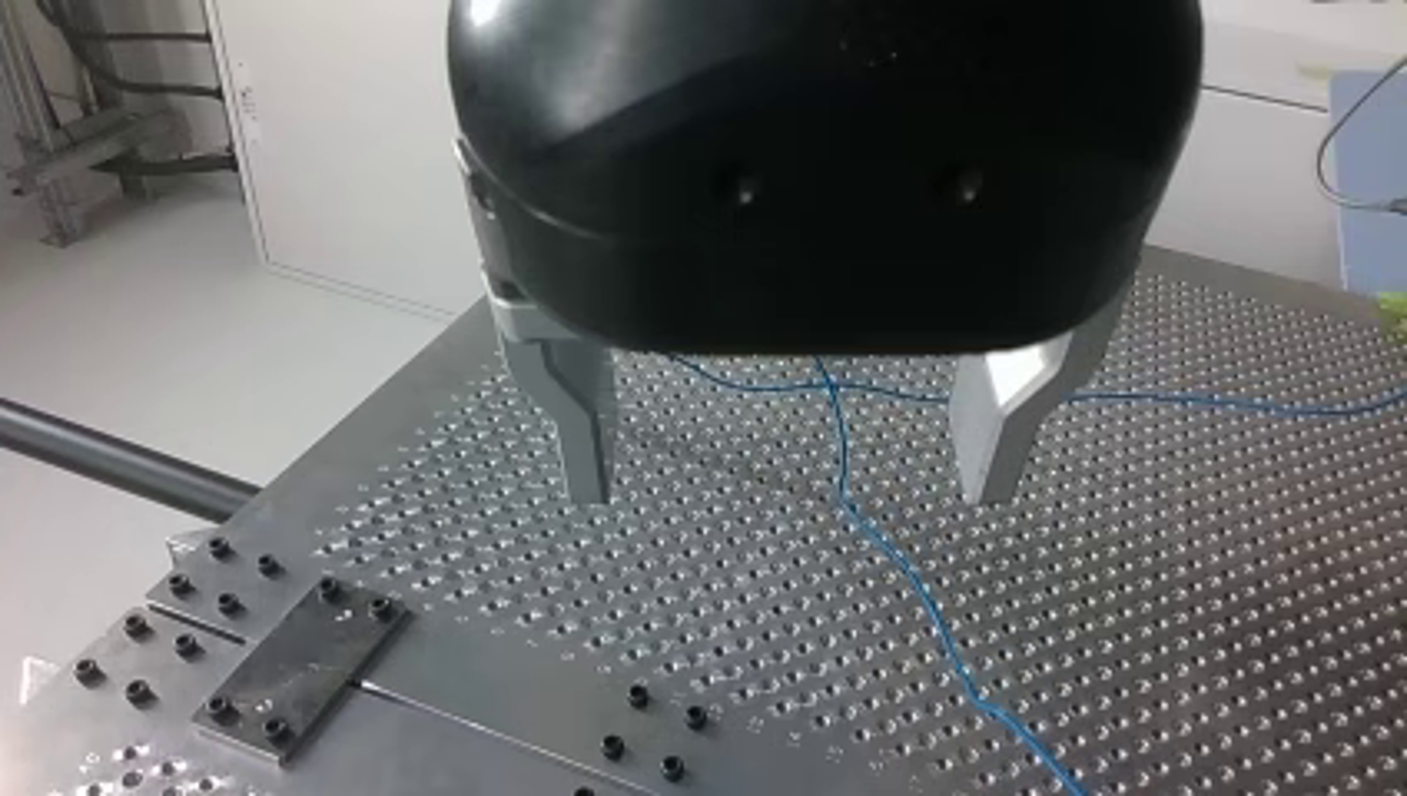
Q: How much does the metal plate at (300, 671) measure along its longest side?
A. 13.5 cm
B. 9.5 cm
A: B. 9.5 cm
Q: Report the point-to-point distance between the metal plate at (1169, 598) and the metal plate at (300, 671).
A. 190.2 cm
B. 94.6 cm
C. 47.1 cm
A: C. 47.1 cm
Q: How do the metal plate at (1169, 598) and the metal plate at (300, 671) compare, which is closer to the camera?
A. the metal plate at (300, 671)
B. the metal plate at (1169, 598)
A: A. the metal plate at (300, 671)
